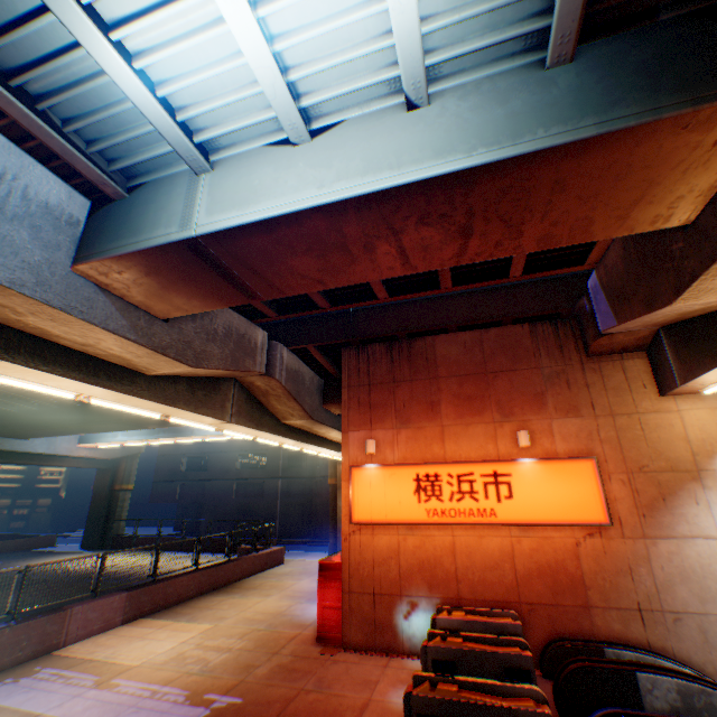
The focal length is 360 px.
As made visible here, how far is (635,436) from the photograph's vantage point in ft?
30.8

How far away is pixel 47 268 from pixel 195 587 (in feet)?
47.0

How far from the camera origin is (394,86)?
504 cm

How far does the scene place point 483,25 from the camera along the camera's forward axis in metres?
4.38

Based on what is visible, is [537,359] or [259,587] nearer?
[537,359]

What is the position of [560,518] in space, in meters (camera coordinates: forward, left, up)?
(9.12, -5.14, -4.06)

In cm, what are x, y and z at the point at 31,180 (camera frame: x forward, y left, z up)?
(569, 518, 282)

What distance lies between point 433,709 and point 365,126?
28.4 feet

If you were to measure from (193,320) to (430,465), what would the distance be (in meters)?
7.56

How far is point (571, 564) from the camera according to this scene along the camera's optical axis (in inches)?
351

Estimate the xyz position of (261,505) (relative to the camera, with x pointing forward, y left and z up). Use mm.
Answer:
(37594, 10162, -15449)

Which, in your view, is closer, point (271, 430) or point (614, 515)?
point (614, 515)

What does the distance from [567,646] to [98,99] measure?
13528 millimetres

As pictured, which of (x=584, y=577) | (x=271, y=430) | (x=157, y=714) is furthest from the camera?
(x=271, y=430)

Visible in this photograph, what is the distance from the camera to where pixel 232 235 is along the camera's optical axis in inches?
216

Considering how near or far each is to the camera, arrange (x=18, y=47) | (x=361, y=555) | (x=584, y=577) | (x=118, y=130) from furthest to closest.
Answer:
(x=361, y=555)
(x=584, y=577)
(x=118, y=130)
(x=18, y=47)

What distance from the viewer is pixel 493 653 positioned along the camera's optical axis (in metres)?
6.87

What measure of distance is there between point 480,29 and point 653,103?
7.23 feet

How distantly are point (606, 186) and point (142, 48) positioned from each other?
246 inches

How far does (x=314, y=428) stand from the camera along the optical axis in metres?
17.1

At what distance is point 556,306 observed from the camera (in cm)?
1117

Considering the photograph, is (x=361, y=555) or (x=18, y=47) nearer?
(x=18, y=47)

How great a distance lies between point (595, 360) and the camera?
10266 mm
